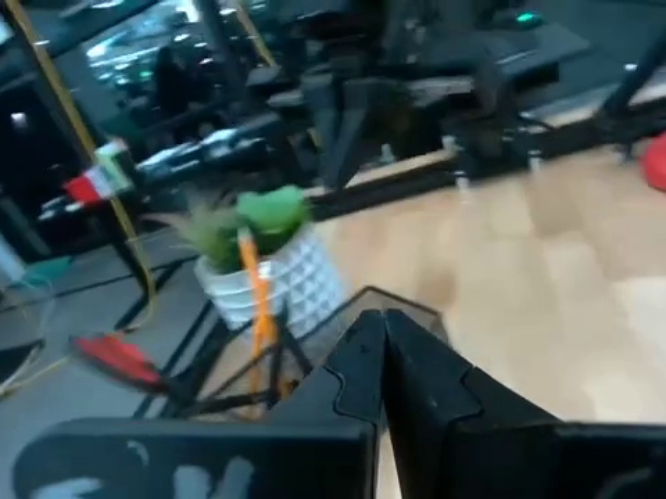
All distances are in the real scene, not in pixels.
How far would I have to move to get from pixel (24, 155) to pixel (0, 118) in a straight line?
0.316 meters
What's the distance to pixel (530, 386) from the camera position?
0.344 meters
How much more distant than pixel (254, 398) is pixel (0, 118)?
3.244 meters
